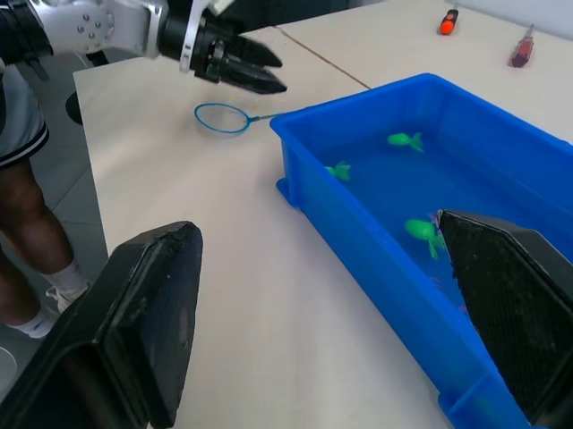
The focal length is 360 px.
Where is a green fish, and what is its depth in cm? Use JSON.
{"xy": [400, 138], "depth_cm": 37.8}
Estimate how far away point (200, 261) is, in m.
0.10
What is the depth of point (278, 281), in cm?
28.6
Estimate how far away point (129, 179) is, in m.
0.39
